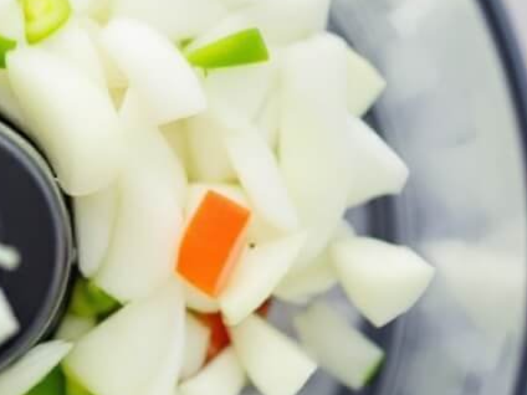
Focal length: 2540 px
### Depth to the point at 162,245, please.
approx. 0.411 m

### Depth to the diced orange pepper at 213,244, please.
approx. 0.412 m

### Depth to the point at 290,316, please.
approx. 0.439 m

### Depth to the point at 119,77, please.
approx. 0.408 m

